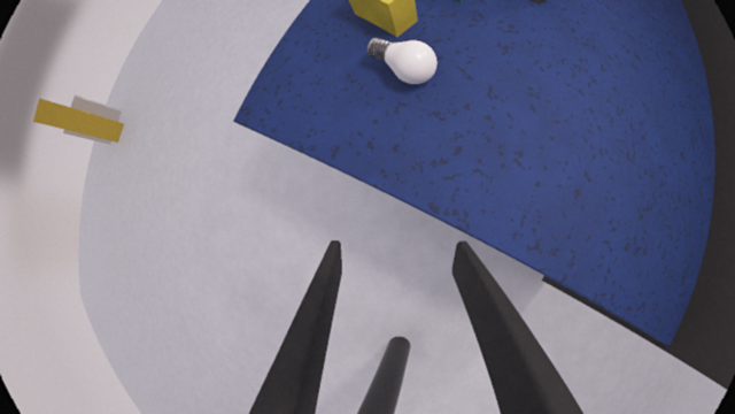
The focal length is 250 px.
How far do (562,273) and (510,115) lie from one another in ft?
0.620

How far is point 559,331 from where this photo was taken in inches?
27.77

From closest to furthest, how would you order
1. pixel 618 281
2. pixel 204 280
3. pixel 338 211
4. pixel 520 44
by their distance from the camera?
pixel 618 281
pixel 520 44
pixel 338 211
pixel 204 280

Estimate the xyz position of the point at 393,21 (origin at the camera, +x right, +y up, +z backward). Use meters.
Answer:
(0.032, 0.229, -0.251)

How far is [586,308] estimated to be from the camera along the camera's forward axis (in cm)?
68.0

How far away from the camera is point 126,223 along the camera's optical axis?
4.856 ft

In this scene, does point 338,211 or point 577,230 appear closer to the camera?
point 577,230

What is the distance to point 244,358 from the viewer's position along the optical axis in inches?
41.73

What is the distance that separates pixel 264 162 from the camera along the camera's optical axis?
1071 mm

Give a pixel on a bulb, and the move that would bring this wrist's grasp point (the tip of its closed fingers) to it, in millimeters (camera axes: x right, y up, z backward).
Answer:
[405,59], offset (27, 174, -125)

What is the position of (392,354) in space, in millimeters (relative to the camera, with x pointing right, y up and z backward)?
(82, -488, -729)

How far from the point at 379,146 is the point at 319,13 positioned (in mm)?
265

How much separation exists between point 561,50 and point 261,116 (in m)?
0.440

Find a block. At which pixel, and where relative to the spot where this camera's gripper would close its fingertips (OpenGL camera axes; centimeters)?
(387, 14), offset (1.1, 25.6, -14.0)

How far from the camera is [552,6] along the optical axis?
0.222 m

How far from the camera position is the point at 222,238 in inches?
44.04

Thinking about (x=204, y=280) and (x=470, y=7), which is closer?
(x=470, y=7)

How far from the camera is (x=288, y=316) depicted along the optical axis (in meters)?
0.997

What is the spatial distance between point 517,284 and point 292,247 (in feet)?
2.953
